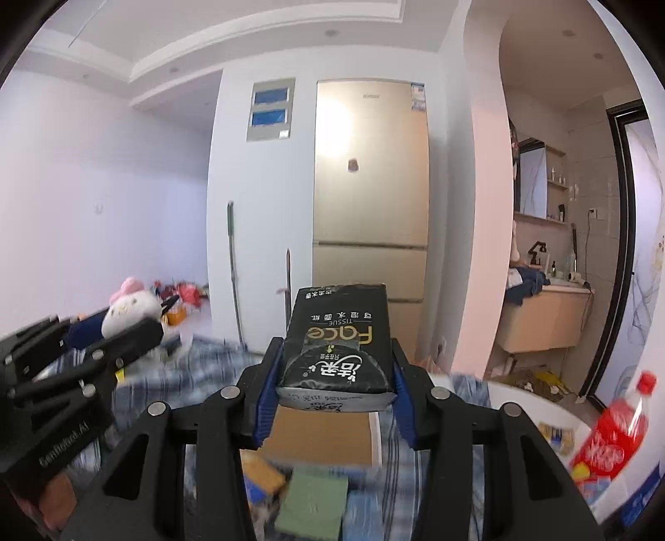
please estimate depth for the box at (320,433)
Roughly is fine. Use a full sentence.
Measured from the camera, the box at (320,433) is 0.36 m away.
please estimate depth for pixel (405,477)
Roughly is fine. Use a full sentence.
Measured from the camera, pixel (405,477) is 0.27 m away.
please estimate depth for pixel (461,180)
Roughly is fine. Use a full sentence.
Measured from the camera, pixel (461,180) is 1.24 m away.
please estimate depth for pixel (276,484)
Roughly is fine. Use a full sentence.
Measured from the camera, pixel (276,484) is 0.22 m away.
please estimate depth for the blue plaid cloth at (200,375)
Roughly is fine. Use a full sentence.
Measured from the camera, the blue plaid cloth at (200,375) is 0.45 m away.
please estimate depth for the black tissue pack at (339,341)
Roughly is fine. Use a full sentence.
Measured from the camera, the black tissue pack at (339,341) is 0.10 m away.
